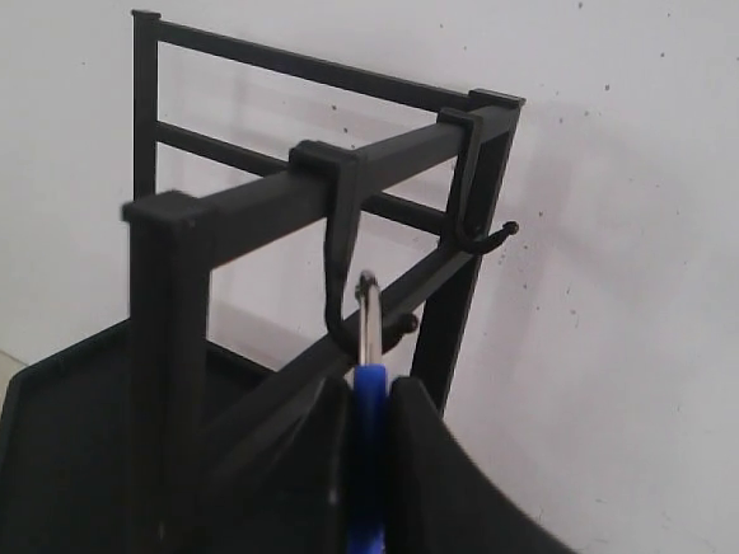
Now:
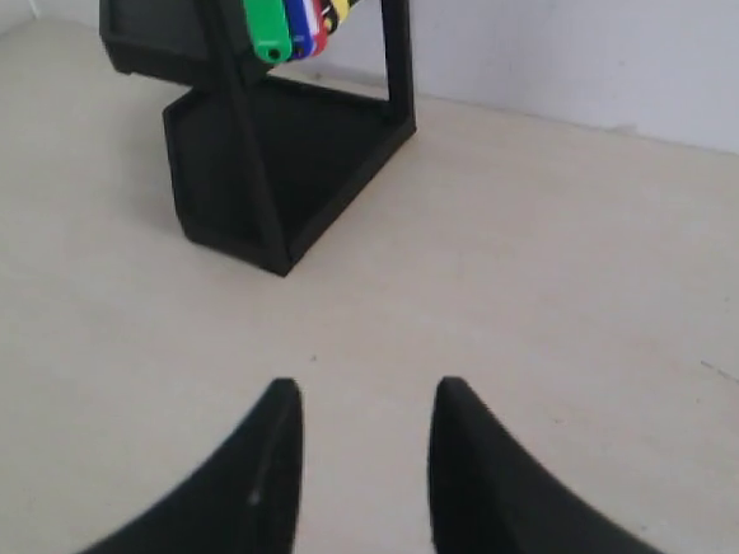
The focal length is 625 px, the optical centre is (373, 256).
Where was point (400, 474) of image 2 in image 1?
out of view
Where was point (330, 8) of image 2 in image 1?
out of view
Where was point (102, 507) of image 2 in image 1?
out of view
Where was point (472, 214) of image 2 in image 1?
out of view
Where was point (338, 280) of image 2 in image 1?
out of view
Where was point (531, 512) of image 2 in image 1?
on the gripper
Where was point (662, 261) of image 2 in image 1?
out of view
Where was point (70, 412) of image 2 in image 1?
out of view
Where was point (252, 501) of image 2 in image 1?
on the gripper
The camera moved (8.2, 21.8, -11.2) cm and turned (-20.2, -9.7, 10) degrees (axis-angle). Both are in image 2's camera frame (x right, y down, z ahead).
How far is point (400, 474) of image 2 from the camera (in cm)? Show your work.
Match in image 1: out of view, so can't triangulate
Depth ≈ 36.0 cm
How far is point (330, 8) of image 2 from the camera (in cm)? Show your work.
Match in image 1: out of view, so can't triangulate
Depth ≈ 38.5 cm
